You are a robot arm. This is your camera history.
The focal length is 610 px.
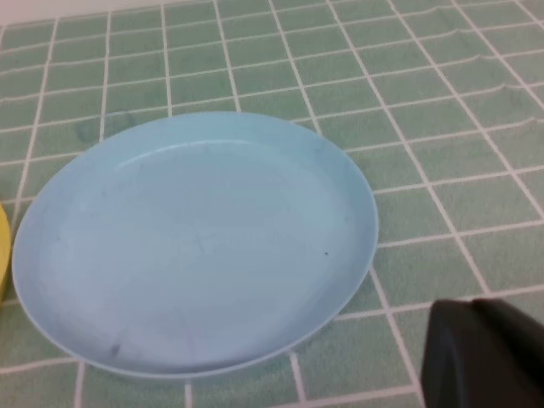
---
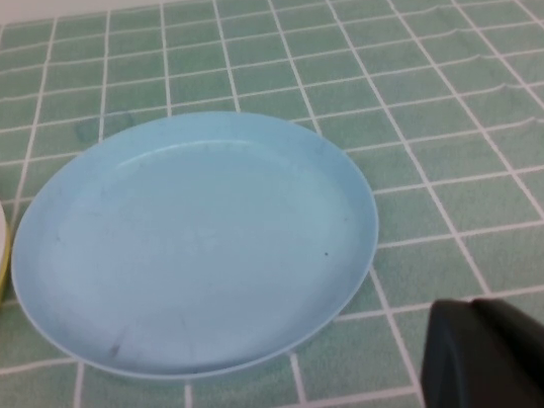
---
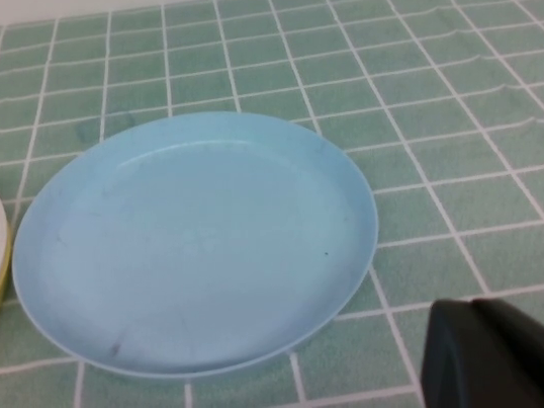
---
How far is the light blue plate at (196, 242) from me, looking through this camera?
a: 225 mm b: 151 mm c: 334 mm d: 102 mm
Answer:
c
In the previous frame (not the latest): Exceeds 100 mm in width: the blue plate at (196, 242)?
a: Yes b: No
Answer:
a
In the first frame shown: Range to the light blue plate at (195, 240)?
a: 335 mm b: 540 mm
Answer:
a
